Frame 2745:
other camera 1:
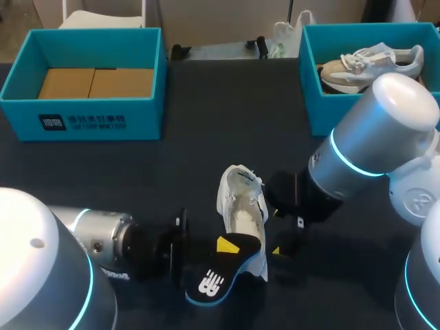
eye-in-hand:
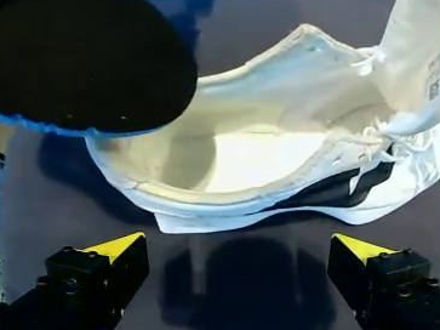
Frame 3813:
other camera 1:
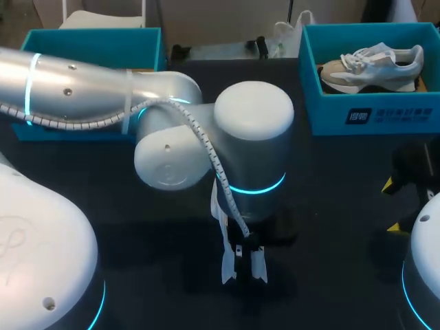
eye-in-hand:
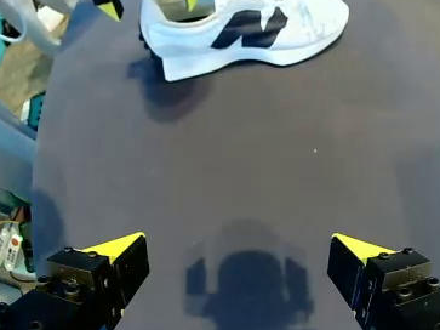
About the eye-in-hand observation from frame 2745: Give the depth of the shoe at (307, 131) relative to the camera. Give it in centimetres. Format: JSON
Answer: {"estimate_cm": 19.0}
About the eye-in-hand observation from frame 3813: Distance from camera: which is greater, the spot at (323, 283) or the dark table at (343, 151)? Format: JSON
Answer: {"estimate": "dark table at (343, 151)"}
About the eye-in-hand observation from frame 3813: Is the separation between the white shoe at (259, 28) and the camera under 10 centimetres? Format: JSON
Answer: {"estimate": false}
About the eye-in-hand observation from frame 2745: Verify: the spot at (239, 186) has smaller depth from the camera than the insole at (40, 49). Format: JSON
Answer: {"estimate": false}
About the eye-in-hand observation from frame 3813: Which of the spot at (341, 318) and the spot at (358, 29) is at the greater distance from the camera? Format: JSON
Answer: {"estimate": "spot at (358, 29)"}
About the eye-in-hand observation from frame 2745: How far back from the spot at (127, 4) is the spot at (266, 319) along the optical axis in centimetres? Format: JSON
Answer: {"estimate_cm": 8.2}
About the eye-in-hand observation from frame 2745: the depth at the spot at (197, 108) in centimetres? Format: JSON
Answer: {"estimate_cm": 16.5}
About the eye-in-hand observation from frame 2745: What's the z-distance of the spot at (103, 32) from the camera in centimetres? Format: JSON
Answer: {"estimate_cm": 8.3}
